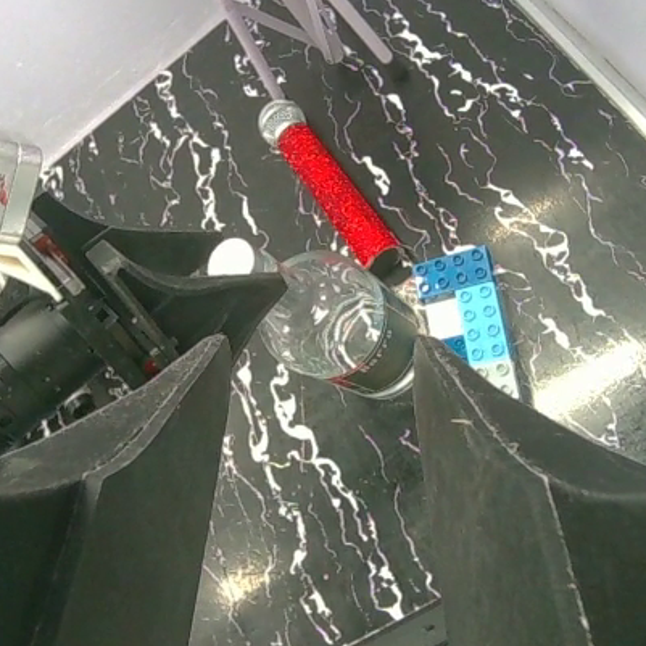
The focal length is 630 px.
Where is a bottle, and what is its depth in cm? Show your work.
Position in the image: (342, 329)
Endpoints: (293, 371), (333, 254)
Apparent size = sqrt((333 - 293)^2 + (371 - 254)^2) = 124 px
Actual size ≈ 8.7 cm
Depth = focal length * actual size / apparent size = 630 * 8.7 / 124 = 44.2 cm
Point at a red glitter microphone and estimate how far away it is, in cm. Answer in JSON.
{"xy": [287, 134], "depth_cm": 65.2}
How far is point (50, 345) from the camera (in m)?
0.289
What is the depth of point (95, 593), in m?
0.065
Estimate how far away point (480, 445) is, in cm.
8.7
